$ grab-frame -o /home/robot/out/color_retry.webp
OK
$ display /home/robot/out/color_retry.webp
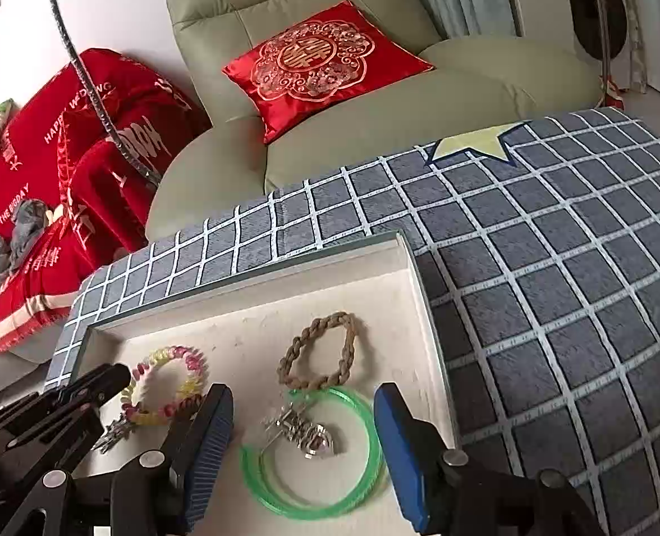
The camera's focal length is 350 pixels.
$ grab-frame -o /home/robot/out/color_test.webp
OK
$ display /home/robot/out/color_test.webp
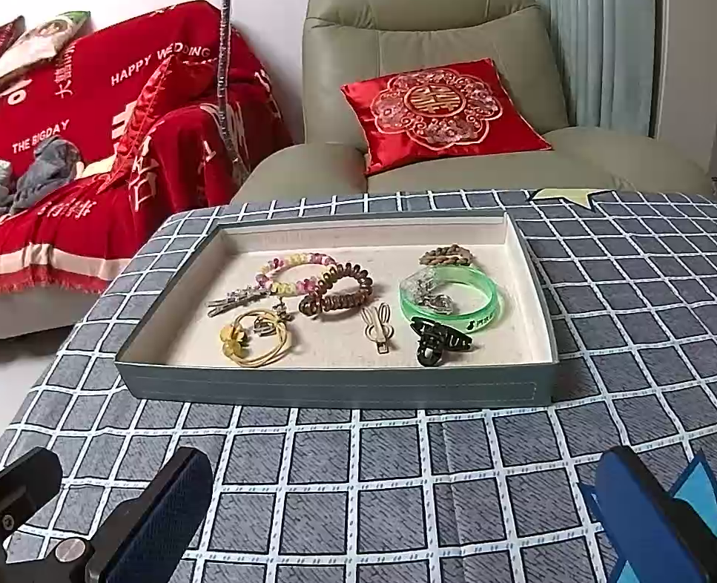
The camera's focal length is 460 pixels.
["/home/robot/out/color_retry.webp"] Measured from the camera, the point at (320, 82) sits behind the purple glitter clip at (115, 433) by 0.474 m.
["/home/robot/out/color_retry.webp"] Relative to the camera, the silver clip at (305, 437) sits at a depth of 0.165 m.
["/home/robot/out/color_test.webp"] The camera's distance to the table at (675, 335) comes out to 0.282 m.
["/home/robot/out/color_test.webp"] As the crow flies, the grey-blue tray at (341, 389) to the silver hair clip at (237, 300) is 0.153 m.
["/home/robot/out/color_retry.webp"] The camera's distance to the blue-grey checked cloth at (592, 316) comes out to 0.161 m.
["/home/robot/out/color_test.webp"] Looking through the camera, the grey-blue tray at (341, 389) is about 0.261 m away.
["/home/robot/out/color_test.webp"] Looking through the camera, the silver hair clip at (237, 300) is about 0.373 m away.
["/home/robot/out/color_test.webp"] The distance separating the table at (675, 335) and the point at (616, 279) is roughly 0.084 m.
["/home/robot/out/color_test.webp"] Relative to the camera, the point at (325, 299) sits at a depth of 0.343 m.
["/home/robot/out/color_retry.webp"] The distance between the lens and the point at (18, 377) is 1.057 m.
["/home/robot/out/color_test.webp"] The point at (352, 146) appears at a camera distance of 1.189 m.
